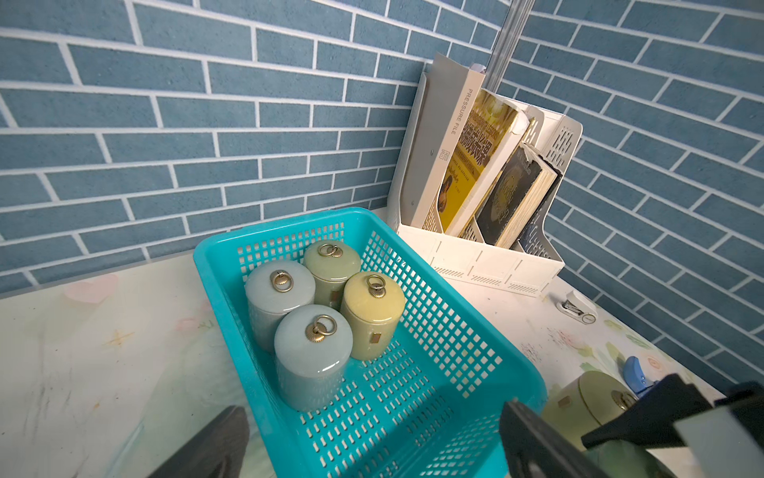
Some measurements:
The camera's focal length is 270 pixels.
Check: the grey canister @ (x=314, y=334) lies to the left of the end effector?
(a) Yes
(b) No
(a) Yes
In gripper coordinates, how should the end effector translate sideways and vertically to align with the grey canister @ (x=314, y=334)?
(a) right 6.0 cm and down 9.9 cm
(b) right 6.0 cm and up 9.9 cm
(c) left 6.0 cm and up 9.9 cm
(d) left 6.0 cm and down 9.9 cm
(d) left 6.0 cm and down 9.9 cm
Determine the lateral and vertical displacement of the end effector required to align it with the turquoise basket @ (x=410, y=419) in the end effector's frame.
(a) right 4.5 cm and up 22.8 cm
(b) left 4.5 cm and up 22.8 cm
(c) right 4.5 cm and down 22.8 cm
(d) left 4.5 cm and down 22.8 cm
(c) right 4.5 cm and down 22.8 cm
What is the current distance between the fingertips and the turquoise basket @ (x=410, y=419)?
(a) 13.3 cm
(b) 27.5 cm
(b) 27.5 cm
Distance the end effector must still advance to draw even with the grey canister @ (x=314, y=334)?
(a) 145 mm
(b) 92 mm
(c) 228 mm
(a) 145 mm
